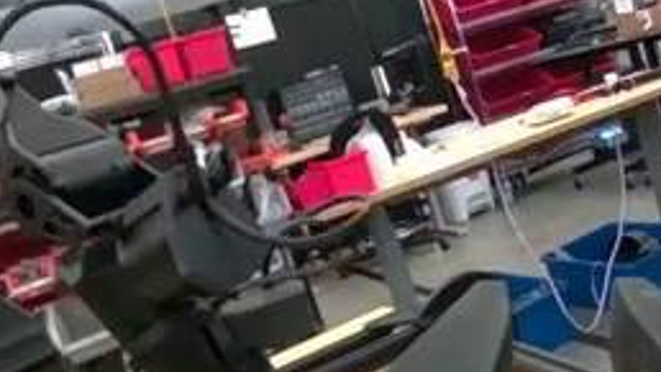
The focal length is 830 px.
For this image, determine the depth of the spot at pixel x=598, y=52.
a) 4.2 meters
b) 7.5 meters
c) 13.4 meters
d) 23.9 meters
a)
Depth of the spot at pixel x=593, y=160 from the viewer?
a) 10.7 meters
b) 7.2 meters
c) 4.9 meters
c)
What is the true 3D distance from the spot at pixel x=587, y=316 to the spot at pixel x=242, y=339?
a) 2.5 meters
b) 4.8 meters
a)
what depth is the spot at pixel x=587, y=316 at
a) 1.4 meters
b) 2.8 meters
b)
